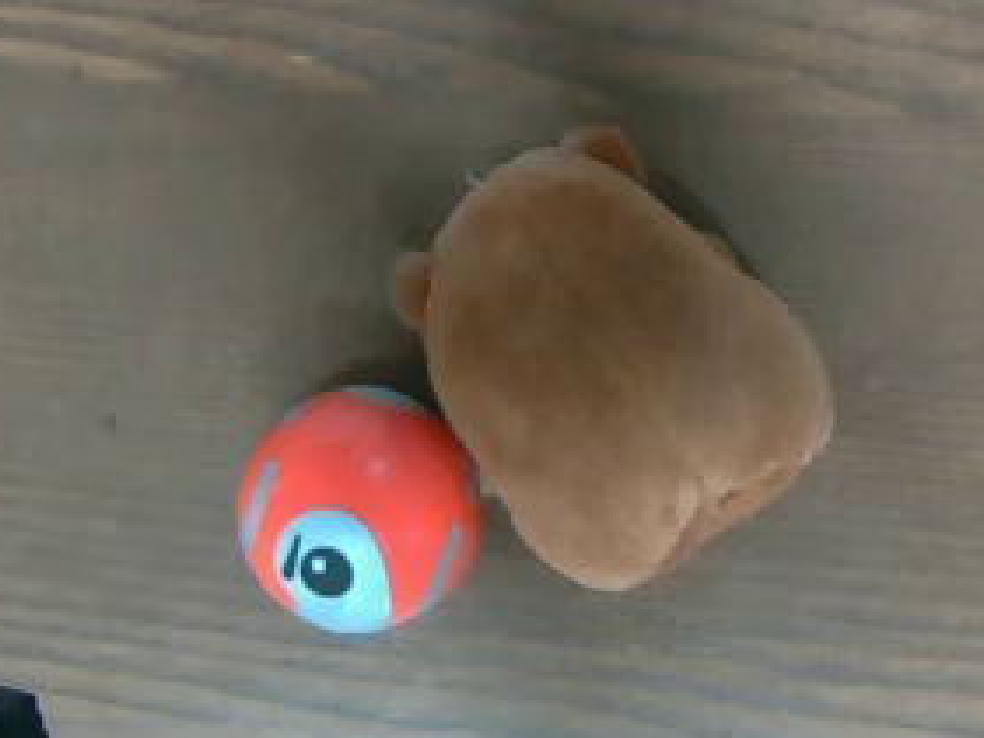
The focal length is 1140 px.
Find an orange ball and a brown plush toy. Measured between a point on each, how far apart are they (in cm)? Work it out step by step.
Orange ball: pixel (358, 491), depth ≈ 25.6 cm
Brown plush toy: pixel (628, 382), depth ≈ 23.6 cm
Offset in the image plane ≈ 6.5 cm
Depth offset = 25.6 − 23.6 = 2.0 cm
Distance = √(offset in the image plane² + depth offset²) = √(6.5² + 2.0²) = 6.8 cm
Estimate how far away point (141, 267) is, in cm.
32.3
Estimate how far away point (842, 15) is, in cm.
35.4
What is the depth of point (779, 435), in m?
0.254
